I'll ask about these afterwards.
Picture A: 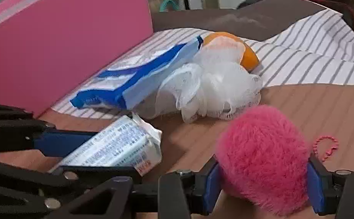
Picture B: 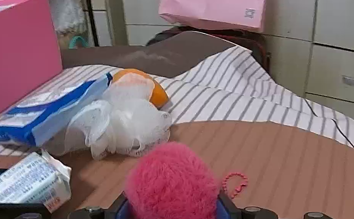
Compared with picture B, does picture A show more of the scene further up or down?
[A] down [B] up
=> [A] down
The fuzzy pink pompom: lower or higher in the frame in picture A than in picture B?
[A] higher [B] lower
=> [A] higher
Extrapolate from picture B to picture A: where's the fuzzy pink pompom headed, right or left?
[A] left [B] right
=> [B] right
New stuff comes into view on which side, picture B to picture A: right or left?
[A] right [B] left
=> [B] left
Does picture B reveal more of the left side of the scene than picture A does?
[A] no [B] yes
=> [A] no
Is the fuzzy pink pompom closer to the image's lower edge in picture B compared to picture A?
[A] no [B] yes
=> [B] yes
